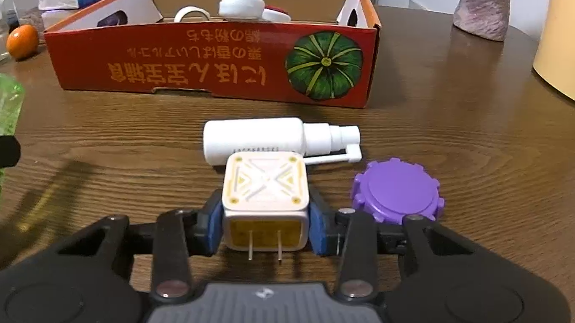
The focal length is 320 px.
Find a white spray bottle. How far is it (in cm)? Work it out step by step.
Pixel: (260, 141)
Endpoints: (202, 143), (360, 139)
Size in the image = sqrt((360 - 202)**2 + (143 - 139)**2) = 158 px
Physical size ~ 9.6 cm
Distance = focal length * physical size / size in the image = 320 * 9.6 / 158 = 19.4 cm
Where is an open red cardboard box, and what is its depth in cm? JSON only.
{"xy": [202, 68], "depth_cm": 25.4}
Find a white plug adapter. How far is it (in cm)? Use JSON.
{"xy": [265, 198], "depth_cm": 12.4}
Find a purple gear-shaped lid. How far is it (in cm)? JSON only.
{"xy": [398, 196], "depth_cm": 15.3}
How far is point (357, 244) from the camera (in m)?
0.076
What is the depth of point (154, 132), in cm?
23.4
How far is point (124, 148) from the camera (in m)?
0.218
